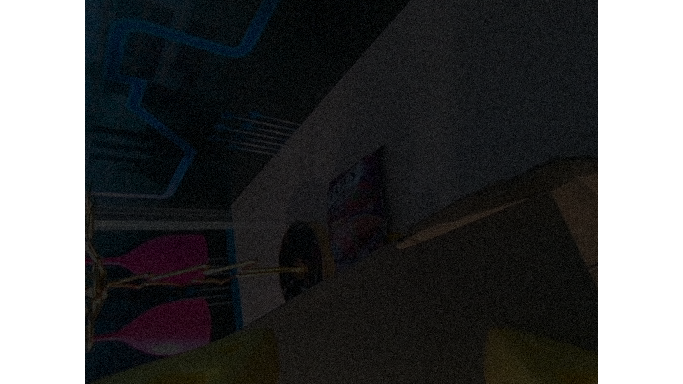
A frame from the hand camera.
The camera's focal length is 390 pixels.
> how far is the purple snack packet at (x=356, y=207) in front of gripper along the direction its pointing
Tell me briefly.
Close to 35.4 centimeters.
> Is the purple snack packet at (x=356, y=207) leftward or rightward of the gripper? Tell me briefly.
Easy: left.
